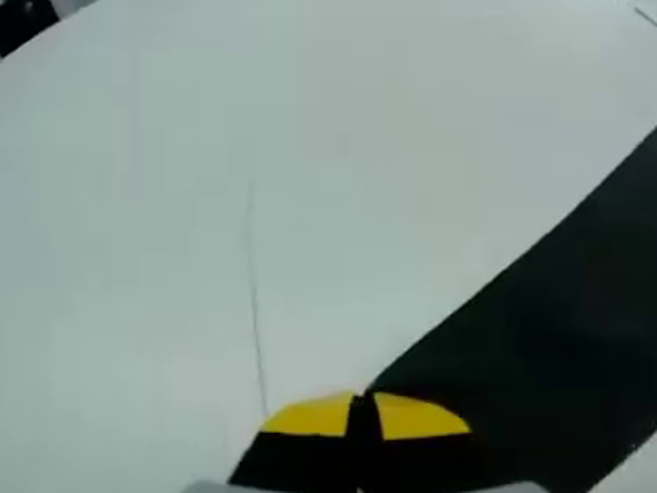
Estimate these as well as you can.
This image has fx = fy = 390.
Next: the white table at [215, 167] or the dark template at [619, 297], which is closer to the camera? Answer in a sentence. In the comparison between the white table at [215, 167] and the dark template at [619, 297], the closer to the camera is the dark template.
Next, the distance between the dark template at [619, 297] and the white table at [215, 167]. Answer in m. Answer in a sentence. The white table at [215, 167] lies at a distance from the dark template at [619, 297] of about 0.228 m.
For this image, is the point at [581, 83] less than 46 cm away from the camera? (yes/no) yes
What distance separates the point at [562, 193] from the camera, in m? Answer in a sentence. Seen from the camera, the point at [562, 193] lies at a depth of 0.172 m.
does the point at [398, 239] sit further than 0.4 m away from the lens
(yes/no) no
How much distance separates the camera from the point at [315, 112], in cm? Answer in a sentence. The camera sees the point at [315, 112] at a depth of 23.6 cm.
